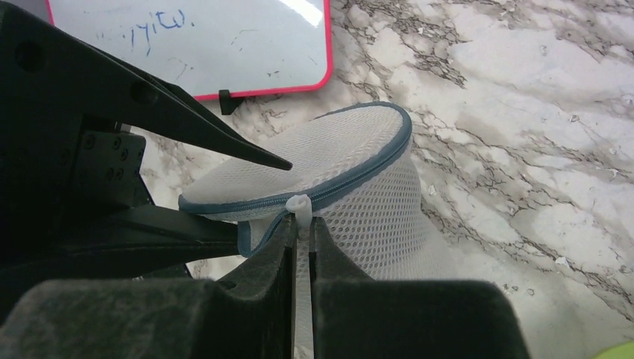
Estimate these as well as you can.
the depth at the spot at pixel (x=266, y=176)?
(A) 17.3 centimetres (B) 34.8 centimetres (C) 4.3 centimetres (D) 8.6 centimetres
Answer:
A
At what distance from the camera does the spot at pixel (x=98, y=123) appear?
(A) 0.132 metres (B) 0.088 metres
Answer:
A
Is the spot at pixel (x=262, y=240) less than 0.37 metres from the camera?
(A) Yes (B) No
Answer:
A
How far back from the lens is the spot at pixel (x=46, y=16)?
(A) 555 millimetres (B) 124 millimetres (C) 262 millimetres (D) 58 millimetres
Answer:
A
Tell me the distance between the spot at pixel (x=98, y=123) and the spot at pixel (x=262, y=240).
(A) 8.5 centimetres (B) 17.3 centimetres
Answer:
A
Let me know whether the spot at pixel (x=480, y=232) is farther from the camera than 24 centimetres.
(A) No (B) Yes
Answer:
B
